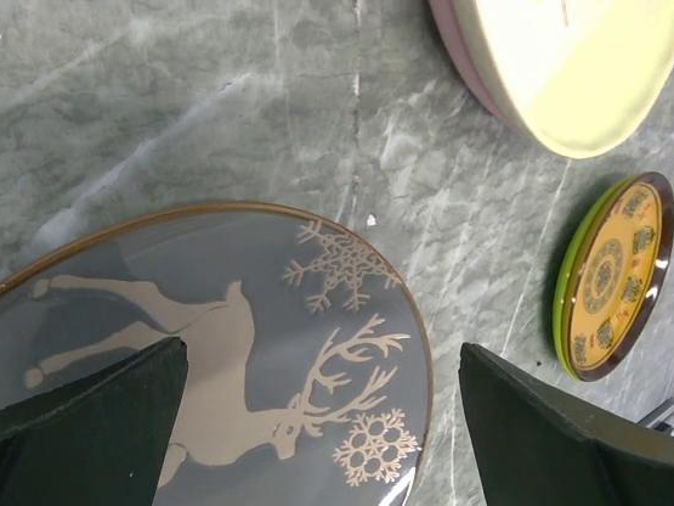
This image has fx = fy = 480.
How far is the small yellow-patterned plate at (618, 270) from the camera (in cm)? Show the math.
Real span: about 14.7 cm
Edge pixels: (583, 378), (651, 173)
Span in pixels = sqrt((651 - 583)^2 + (378 - 173)^2) = 216 px
Distance from the camera = focal length * real span / span in pixels = 480 * 14.7 / 216 = 32.7 cm
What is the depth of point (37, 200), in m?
0.14
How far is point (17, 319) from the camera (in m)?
0.12
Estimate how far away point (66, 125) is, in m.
0.14
